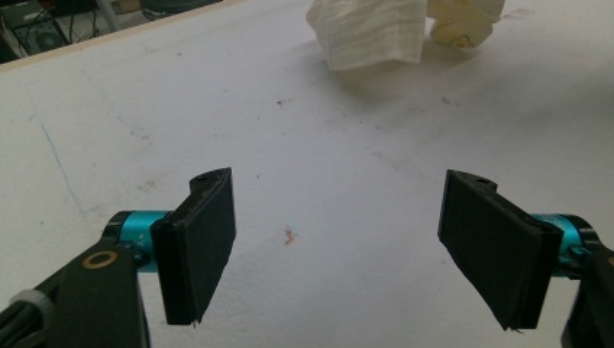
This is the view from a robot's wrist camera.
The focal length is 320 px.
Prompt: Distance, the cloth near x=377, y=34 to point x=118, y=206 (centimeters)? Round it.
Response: 23 cm

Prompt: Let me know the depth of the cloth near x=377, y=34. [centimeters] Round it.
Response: 26 cm

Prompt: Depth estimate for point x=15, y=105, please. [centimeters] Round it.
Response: 29 cm

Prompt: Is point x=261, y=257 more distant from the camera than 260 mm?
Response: No

